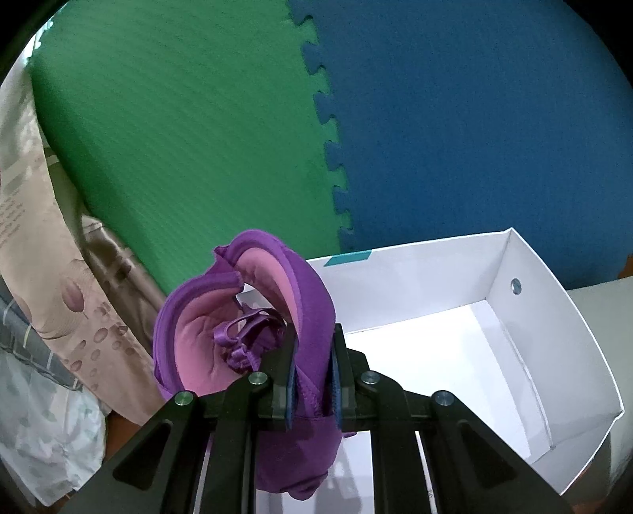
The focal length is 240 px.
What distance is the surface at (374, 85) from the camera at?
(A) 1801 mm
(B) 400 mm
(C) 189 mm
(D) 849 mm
C

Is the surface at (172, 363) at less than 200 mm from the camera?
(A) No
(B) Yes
B

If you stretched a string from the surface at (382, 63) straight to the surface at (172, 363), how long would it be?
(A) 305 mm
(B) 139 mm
A

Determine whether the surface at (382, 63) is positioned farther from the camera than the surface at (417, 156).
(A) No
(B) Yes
A

